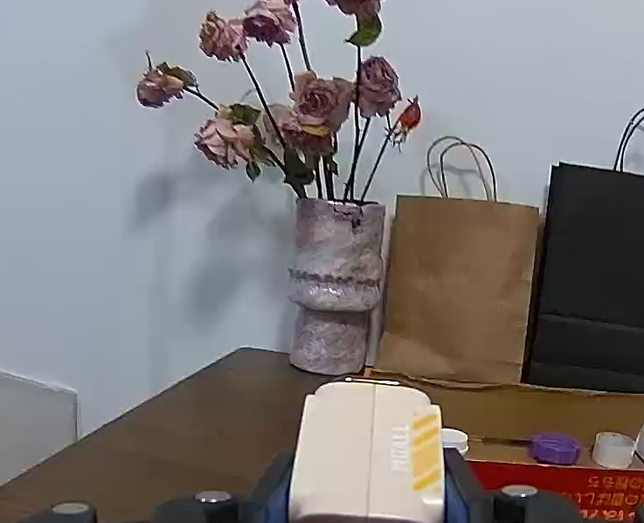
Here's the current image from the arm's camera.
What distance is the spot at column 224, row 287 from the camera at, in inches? approx. 41.3 in
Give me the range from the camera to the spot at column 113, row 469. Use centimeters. approx. 53.4 cm
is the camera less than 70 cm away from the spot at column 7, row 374 no
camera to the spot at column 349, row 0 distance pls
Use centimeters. approx. 64.9 cm
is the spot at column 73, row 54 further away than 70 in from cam no
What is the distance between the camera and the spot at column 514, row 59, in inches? approx. 35.3 in
